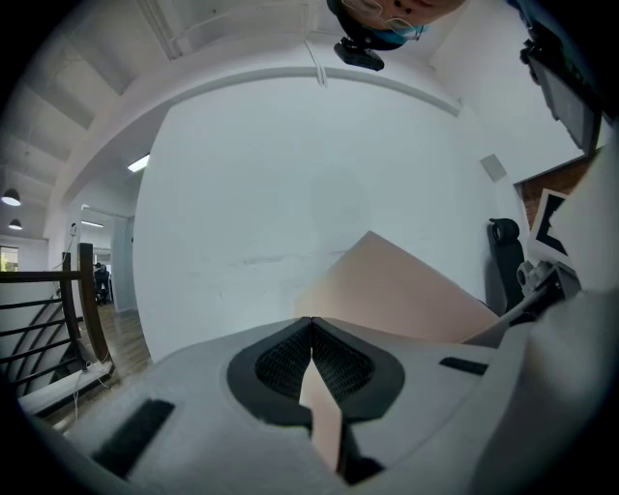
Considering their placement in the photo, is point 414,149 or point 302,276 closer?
point 302,276

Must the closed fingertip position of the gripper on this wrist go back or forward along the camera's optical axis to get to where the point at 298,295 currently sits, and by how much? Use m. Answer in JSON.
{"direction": "forward", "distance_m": 0.378}

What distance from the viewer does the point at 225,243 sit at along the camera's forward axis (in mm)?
487

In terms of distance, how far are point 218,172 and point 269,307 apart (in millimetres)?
574

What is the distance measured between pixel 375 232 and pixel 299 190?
1.072ft

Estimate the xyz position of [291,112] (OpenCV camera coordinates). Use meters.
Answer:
(-0.087, -0.651, 0.556)

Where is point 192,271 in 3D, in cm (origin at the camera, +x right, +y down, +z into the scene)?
(-44.7, 9.4, 47.0)

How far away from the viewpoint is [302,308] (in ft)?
1.581

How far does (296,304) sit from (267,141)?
66.5 cm

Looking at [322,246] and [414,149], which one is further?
[414,149]

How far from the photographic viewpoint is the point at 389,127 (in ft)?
1.925

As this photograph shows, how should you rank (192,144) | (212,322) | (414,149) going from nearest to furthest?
(212,322), (192,144), (414,149)

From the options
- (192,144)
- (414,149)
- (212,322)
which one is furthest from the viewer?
(414,149)

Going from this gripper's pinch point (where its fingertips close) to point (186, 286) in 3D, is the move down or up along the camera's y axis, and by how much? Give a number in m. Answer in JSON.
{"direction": "down", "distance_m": 0.104}

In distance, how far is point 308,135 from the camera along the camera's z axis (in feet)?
1.791

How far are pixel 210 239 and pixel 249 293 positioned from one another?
0.817ft

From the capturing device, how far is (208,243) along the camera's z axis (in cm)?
48.3

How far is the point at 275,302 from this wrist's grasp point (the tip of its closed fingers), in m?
0.417

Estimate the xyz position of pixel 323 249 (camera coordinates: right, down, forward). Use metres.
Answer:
(0.049, 0.011, 0.506)

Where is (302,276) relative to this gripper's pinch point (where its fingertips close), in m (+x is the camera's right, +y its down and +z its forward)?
(-0.033, 0.048, 0.385)

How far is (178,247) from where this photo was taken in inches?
18.59

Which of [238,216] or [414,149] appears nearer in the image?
[238,216]

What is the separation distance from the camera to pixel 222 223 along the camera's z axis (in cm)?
49.2

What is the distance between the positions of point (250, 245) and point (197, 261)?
0.747ft

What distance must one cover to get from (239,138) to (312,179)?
396 mm

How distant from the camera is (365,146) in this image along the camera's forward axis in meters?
0.560

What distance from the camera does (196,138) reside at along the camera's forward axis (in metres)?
0.516
